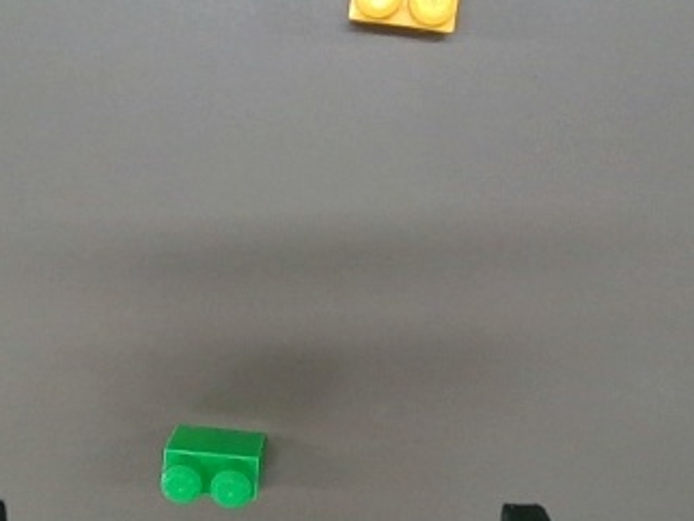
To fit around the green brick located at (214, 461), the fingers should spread 6.3cm.
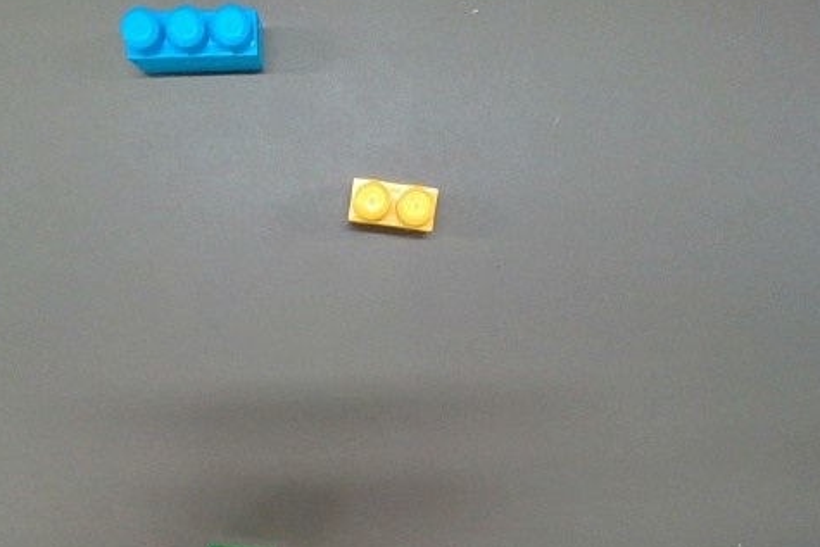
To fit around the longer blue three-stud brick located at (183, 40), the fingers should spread 4.9cm.
